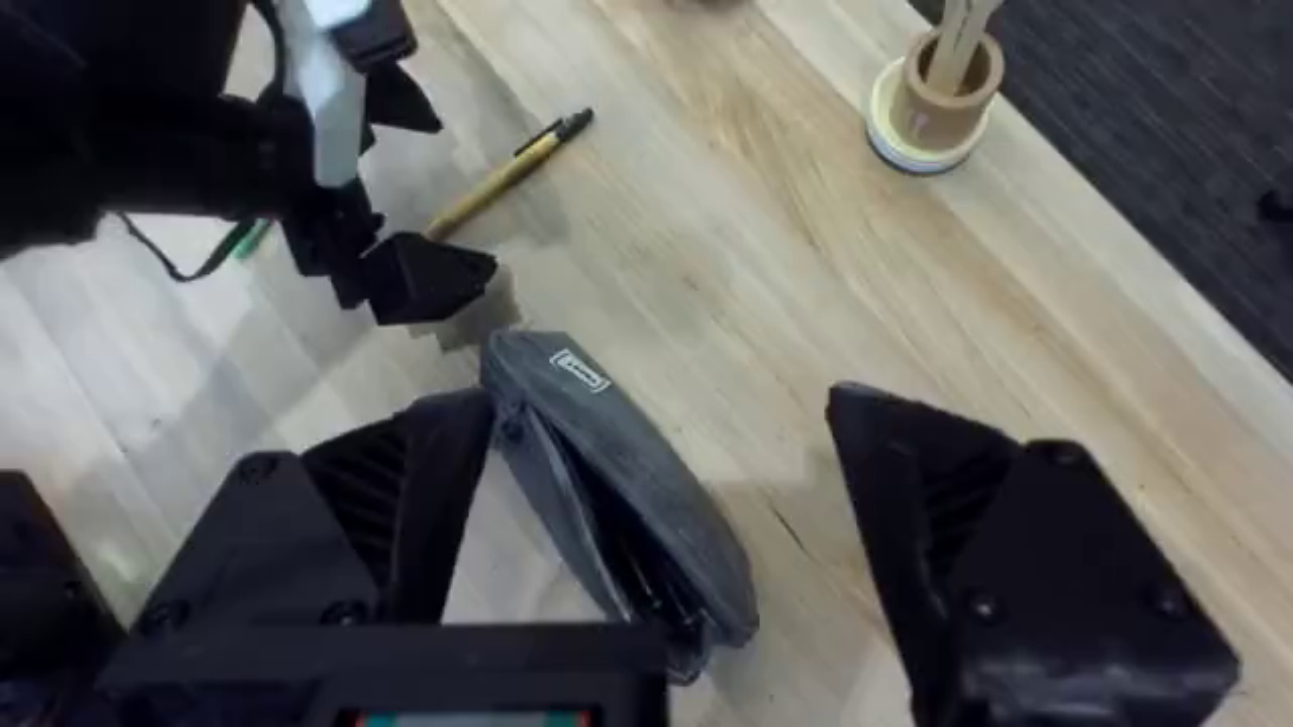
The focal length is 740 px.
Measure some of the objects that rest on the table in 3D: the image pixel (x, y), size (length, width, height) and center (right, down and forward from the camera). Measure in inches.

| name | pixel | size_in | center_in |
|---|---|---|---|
| gray pencil case | [623, 509] | [8.7, 3.4, 4.0] | [-0.8, 3.0, 17.2] |

